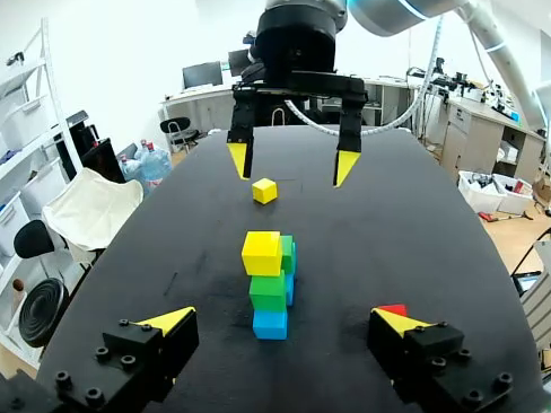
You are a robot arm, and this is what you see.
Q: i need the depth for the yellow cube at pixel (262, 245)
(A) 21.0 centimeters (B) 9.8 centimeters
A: A
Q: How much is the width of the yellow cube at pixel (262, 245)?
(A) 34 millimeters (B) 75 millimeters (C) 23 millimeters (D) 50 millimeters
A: A
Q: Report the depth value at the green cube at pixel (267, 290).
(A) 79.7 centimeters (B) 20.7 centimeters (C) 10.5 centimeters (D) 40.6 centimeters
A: B
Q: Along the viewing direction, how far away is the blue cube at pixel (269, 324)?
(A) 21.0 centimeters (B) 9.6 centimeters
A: A
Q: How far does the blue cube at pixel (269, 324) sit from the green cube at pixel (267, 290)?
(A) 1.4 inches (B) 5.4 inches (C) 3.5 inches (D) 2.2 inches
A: A
